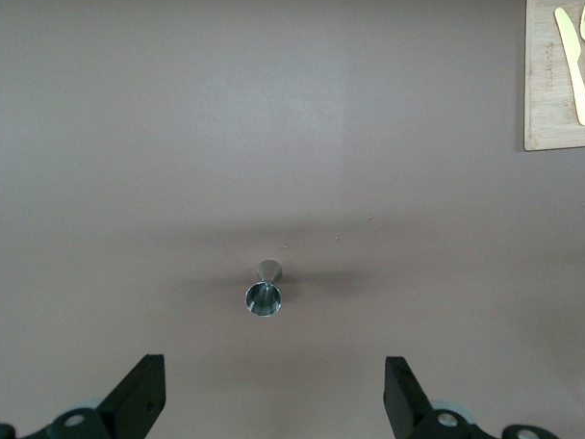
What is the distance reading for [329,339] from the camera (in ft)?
2.044

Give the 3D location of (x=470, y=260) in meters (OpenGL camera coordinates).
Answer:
(0.290, -0.067, -0.599)

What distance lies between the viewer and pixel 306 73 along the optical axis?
546 millimetres

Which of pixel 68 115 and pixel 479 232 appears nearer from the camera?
pixel 68 115

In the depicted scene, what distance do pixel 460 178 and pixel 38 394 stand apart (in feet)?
2.567

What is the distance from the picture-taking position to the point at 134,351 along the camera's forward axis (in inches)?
24.51

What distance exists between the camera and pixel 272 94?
1.807ft

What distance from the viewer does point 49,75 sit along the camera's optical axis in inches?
21.36

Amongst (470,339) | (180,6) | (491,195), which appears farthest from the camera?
(470,339)

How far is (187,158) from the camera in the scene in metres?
0.566

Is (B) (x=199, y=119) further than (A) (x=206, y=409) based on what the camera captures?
No

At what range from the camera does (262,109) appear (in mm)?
554

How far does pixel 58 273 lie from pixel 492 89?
0.732m

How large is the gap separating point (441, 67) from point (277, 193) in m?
0.307

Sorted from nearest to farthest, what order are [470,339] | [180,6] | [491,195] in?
[180,6] → [491,195] → [470,339]

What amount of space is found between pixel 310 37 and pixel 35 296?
0.589 metres

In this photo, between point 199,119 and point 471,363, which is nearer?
point 199,119

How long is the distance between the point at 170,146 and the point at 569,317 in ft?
2.335

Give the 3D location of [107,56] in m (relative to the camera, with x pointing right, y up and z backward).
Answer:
(-0.266, 0.235, -0.539)

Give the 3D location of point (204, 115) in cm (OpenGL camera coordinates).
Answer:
(-13.0, 15.5, -55.5)

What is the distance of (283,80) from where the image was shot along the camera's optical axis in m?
0.547

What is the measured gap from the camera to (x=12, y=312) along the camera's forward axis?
1.990 feet

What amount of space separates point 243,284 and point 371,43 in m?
0.415
